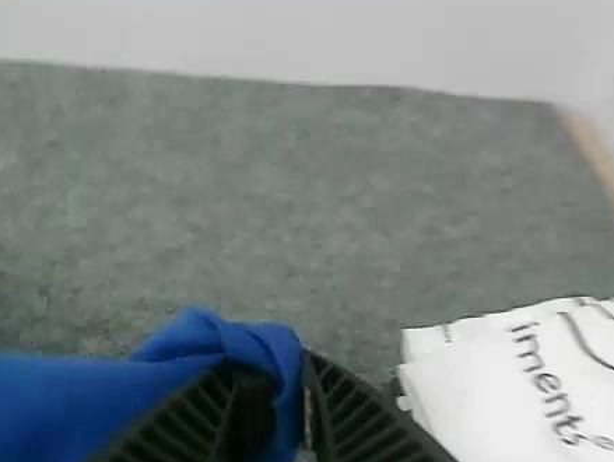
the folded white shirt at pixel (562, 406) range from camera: 322 millimetres
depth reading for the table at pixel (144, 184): 431 millimetres
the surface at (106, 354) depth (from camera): 344 millimetres
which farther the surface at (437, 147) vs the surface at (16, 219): the surface at (437, 147)
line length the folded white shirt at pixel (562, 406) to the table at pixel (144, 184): 293 millimetres
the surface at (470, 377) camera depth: 323 millimetres
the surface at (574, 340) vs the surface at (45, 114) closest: the surface at (574, 340)
